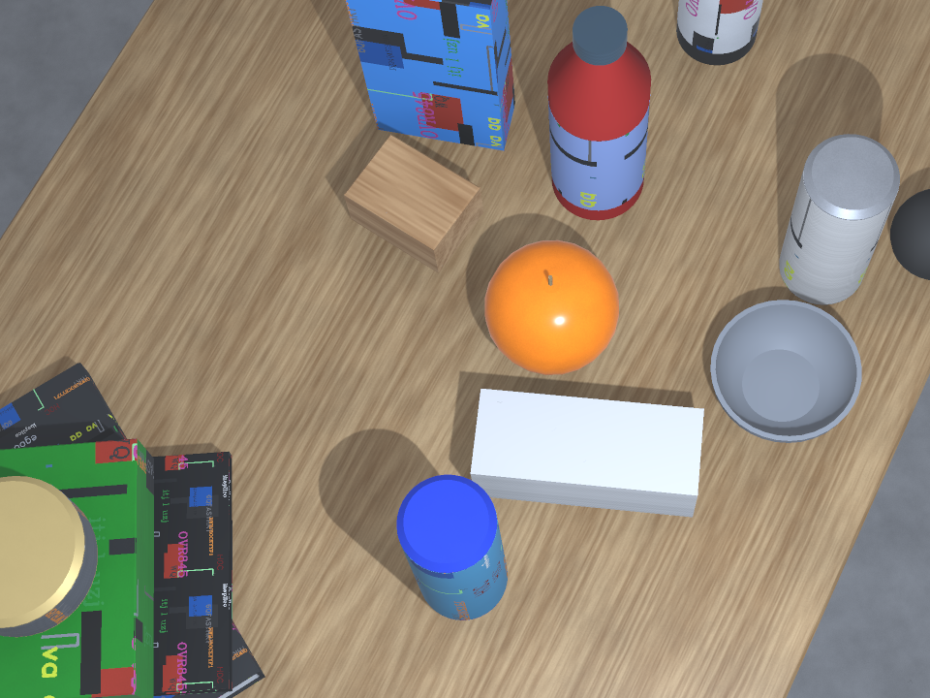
How much distance separates the camera from the block near (415, 203)?
a. 102.9 inches b. 26.1 inches c. 65.1 inches d. 41.2 inches
d
How much is the distance from the can near (453, 546) to the block near (415, 203)?
a. 17.3 inches b. 10.3 inches
b
Estimate how far from the lens the can near (453, 546) is.
a. 16.7 inches b. 34.3 inches
b
